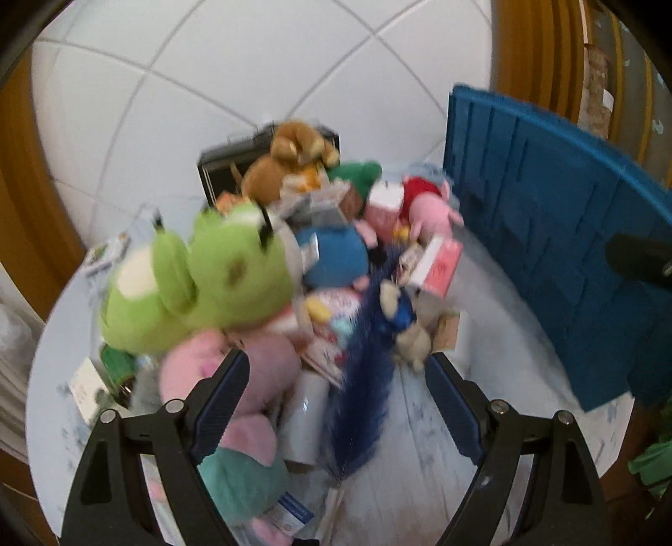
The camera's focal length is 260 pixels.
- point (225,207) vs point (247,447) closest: point (247,447)
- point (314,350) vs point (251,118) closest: point (314,350)
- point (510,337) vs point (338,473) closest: point (338,473)
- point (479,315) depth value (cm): 35
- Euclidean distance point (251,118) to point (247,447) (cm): 69
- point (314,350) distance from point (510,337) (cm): 29
